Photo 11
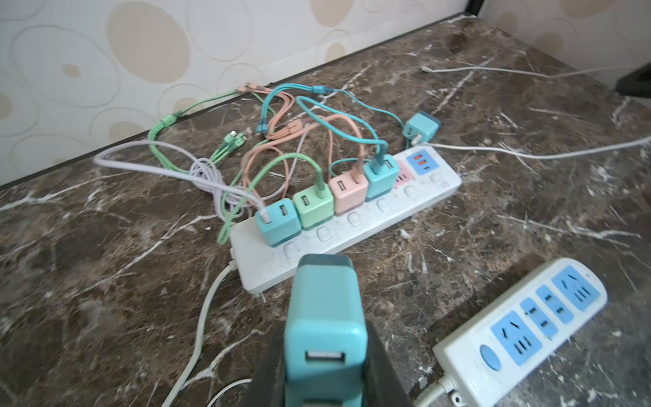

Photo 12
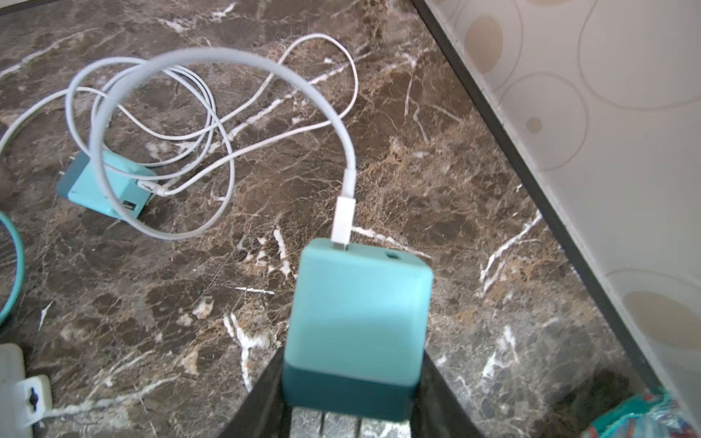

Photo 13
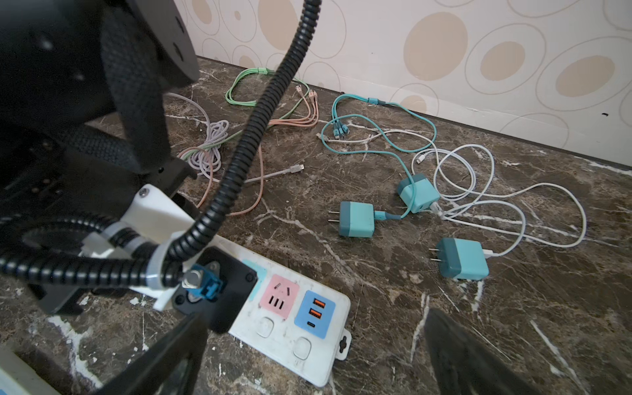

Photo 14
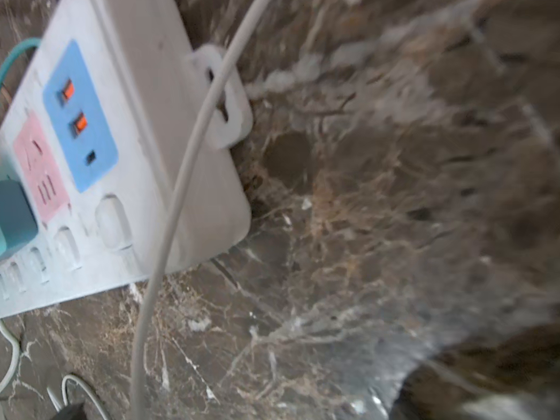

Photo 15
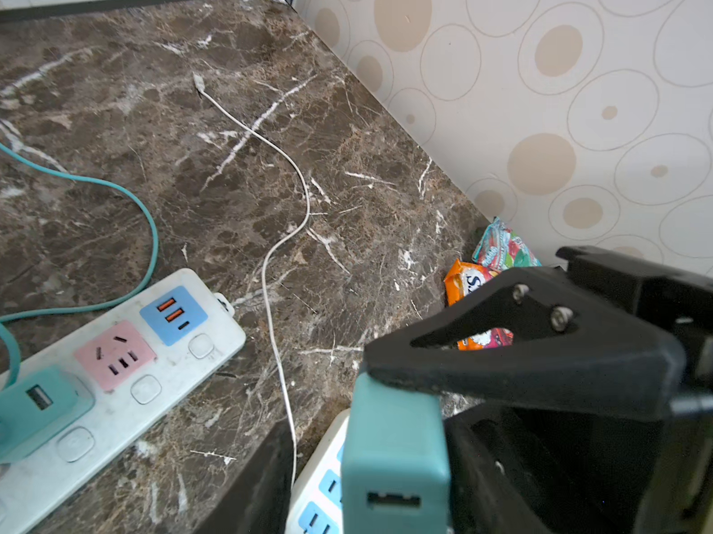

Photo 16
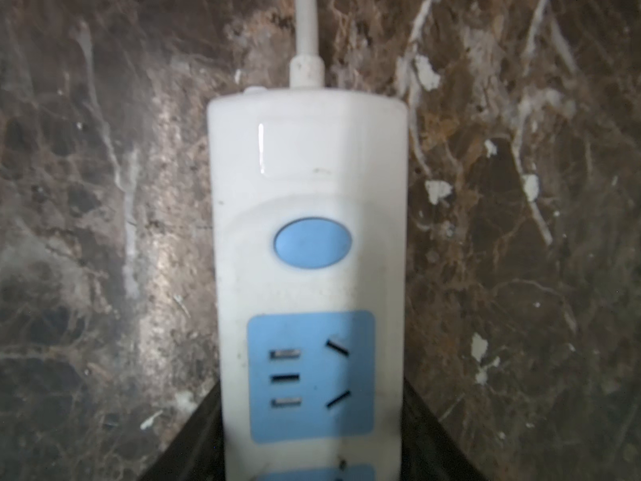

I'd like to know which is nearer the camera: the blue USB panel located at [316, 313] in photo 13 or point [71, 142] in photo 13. Point [71, 142] in photo 13.
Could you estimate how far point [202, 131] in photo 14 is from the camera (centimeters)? ~9.9 centimeters.
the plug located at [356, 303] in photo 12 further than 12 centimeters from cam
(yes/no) No.
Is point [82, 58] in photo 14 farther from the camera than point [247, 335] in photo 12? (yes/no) No.
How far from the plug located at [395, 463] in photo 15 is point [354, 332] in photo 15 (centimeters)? ~27.0 centimeters.
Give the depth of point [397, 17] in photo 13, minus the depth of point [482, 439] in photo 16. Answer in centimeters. 27.9 centimeters.
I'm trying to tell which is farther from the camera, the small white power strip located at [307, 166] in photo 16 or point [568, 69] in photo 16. Point [568, 69] in photo 16.
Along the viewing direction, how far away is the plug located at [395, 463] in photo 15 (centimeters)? ~6.8 centimeters.
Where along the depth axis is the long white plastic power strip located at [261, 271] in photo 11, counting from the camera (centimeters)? ~24.8 centimeters.
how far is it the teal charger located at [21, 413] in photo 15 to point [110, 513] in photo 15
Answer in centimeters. ~10.0 centimeters.
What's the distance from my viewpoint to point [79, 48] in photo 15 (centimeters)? ~32.4 centimeters.
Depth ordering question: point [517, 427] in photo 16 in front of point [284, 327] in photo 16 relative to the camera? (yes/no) No.
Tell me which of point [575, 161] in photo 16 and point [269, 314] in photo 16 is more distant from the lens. Point [575, 161] in photo 16.
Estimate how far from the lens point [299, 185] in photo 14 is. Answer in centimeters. ~10.1 centimeters.
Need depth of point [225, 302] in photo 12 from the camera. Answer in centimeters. ~19.1 centimeters.
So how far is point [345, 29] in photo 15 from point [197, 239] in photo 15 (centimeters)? ~48.6 centimeters.
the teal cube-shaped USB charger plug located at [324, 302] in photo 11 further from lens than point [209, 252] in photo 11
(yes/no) No.
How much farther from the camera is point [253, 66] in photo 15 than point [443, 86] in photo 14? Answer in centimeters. 34.8 centimeters.
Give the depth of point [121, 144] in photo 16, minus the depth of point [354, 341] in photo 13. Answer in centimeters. -15.4 centimeters.
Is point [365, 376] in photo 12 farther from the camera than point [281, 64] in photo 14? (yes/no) No.
